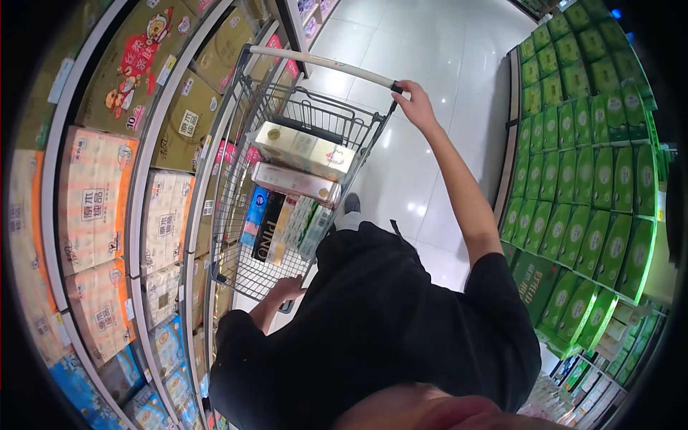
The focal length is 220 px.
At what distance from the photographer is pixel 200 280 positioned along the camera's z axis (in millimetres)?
969

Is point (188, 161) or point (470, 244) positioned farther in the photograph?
point (188, 161)

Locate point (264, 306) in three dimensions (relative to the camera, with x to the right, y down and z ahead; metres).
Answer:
(-0.220, 0.252, 0.527)

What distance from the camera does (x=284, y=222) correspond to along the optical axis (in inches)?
37.14

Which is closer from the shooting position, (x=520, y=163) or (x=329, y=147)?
(x=329, y=147)

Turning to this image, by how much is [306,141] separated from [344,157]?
0.143 m

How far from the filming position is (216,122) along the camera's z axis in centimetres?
74.9

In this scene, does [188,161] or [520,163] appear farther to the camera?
[520,163]

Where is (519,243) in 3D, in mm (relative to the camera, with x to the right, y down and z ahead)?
(1076, 192, 1052)

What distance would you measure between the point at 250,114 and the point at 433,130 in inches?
37.51

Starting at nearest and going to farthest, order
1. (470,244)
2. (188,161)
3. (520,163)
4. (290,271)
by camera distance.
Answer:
(470,244)
(188,161)
(290,271)
(520,163)

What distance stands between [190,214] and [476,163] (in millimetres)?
1799

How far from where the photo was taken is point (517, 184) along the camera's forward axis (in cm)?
116.4

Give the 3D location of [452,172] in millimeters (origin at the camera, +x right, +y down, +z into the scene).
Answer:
(211, -79, 396)

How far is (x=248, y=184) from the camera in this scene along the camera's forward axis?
1171 mm

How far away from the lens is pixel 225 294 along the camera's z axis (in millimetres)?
1225

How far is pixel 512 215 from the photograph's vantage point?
1.162 metres

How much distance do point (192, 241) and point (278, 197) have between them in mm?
449

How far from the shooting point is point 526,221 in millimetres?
1017

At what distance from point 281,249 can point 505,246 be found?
1348 millimetres

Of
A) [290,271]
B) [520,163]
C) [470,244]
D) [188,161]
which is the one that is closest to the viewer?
[470,244]

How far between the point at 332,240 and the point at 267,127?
0.460 metres

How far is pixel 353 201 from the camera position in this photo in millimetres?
1420
